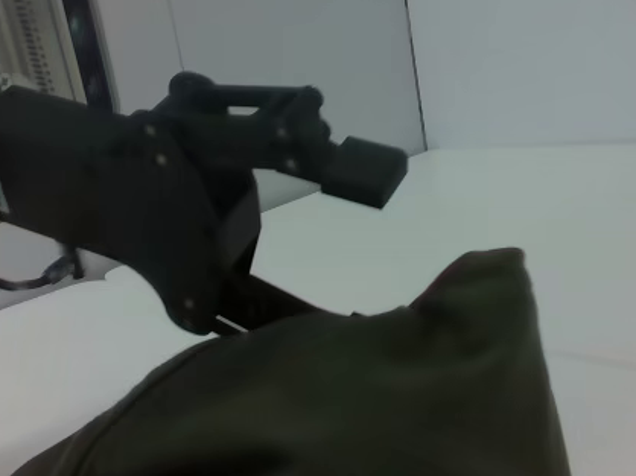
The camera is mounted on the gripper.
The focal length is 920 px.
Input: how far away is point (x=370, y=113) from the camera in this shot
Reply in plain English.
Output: Roughly 1271 mm.
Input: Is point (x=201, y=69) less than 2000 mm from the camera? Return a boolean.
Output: true
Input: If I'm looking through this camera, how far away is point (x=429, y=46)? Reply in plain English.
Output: The depth is 1287 mm.
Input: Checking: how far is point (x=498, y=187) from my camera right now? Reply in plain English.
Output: Around 1050 mm.
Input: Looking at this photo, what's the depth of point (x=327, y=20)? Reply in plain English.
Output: Its depth is about 1199 mm.
